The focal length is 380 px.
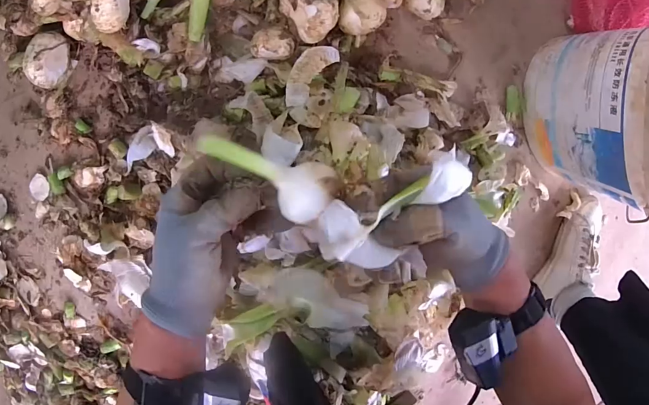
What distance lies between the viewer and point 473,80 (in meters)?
0.447

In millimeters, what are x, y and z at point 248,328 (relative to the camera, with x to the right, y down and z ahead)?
(-82, 137, 389)

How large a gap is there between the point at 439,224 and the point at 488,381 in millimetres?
146

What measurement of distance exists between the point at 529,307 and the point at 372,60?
0.308 meters

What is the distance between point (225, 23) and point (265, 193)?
0.219m

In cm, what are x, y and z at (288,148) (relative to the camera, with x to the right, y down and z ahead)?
(-3.3, -5.0, 34.2)

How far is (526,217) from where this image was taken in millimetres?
522

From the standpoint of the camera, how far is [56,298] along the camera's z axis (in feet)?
1.313

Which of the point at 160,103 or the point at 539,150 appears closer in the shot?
the point at 160,103

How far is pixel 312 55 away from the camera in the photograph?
345mm

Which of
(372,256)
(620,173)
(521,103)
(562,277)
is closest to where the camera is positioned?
(372,256)

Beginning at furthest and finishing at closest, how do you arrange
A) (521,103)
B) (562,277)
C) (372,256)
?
(562,277), (521,103), (372,256)

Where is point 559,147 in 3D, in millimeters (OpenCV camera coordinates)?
(307, -73, 421)

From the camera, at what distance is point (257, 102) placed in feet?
1.191

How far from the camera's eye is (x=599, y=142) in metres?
0.347

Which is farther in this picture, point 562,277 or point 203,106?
point 562,277

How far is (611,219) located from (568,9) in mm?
416

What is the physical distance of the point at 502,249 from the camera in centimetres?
27.0

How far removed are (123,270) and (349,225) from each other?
0.967 ft

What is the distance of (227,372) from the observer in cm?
24.5

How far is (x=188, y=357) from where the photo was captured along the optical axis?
9.77 inches

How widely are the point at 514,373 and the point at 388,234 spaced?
0.582 feet

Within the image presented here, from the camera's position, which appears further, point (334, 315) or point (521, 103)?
point (521, 103)
